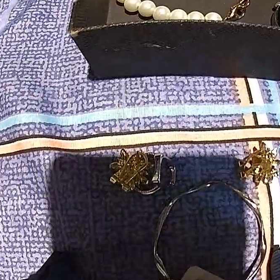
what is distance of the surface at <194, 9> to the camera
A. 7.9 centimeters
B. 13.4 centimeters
B

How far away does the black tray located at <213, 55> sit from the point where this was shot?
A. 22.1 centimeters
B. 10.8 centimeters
B

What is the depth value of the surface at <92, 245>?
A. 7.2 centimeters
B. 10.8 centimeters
B

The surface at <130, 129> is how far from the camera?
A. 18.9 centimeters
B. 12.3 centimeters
B

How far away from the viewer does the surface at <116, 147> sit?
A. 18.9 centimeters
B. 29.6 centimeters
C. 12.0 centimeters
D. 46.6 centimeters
C

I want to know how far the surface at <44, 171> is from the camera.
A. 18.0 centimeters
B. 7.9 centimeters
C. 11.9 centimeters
C

